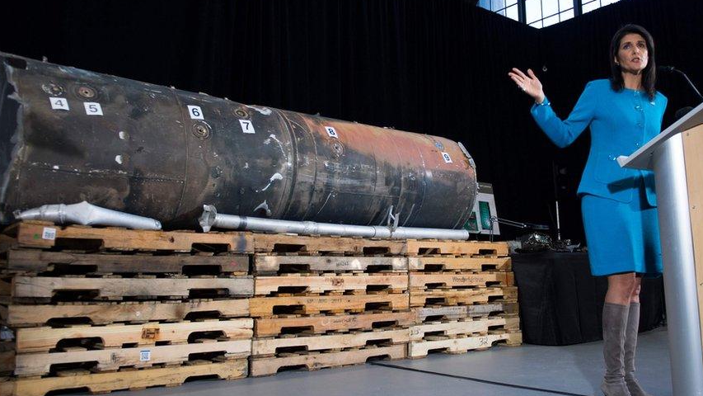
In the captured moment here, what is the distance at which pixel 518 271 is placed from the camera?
6.16 m

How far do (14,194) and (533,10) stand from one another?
9369mm

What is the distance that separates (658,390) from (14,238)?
149 inches

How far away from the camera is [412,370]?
454cm

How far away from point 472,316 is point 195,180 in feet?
9.16

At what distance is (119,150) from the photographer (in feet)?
13.4

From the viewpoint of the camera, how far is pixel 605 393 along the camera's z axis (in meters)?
3.05

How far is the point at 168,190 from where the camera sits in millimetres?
4309

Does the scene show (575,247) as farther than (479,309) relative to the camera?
Yes

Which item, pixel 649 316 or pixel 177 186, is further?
pixel 649 316

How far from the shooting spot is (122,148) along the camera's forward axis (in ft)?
13.4

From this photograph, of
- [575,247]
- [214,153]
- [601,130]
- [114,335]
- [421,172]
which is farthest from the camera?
[575,247]

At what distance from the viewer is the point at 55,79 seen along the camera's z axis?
4.01 metres

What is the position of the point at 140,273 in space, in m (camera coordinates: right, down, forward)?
(-1.32, 0.47, 4.04)

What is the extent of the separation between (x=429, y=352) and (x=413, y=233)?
41.0 inches

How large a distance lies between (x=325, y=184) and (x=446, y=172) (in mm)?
1406

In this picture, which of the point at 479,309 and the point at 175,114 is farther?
the point at 479,309

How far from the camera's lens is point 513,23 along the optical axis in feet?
33.8

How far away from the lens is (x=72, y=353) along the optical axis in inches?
144

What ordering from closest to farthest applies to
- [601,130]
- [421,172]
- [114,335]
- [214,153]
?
1. [601,130]
2. [114,335]
3. [214,153]
4. [421,172]

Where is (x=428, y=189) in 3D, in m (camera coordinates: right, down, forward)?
(0.69, -0.08, 5.73)

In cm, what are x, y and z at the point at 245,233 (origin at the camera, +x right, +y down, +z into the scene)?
(-74, 24, 449)

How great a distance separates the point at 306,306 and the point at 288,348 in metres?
0.41
